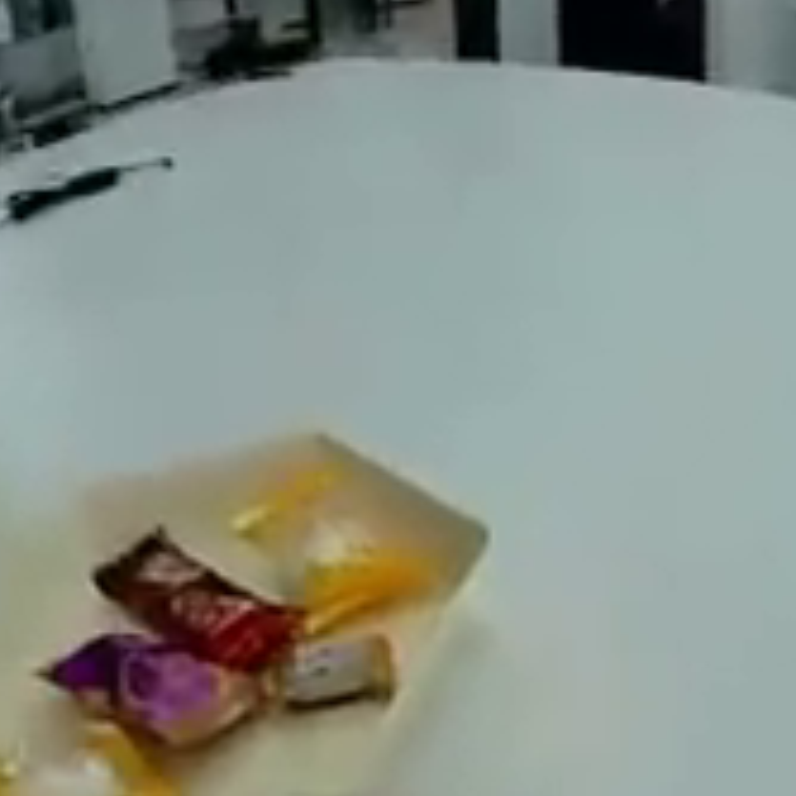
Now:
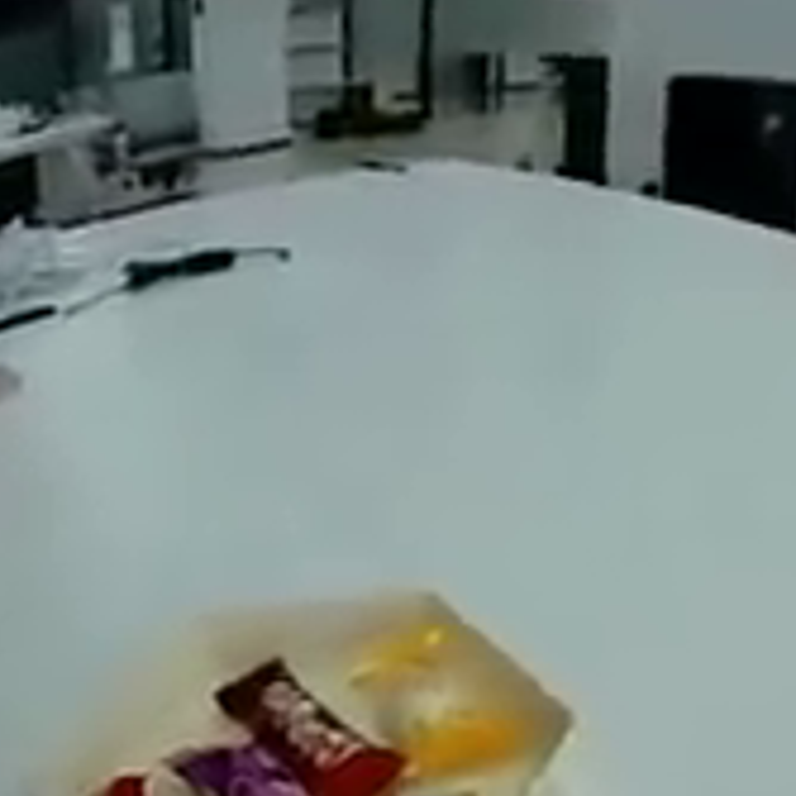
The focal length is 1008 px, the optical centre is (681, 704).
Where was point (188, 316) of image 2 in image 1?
[73, 236]
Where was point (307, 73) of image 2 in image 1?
[191, 16]
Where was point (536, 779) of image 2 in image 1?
[448, 607]
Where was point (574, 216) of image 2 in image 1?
[470, 91]
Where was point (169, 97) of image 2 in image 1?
[52, 57]
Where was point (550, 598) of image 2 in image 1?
[460, 432]
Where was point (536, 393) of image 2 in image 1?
[434, 245]
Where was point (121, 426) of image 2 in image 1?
[4, 346]
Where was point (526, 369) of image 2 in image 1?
[423, 226]
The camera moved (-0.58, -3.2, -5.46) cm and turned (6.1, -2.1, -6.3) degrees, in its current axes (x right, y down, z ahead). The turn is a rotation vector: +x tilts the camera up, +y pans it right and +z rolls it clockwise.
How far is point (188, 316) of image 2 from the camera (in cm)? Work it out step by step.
Match in image 1: (73, 236)
Lens distortion: too large to triangulate
Depth ≈ 89.6 cm
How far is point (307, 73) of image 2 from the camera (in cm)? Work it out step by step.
Match in image 1: (191, 16)
Lens distortion: too large to triangulate
Depth ≈ 536.2 cm
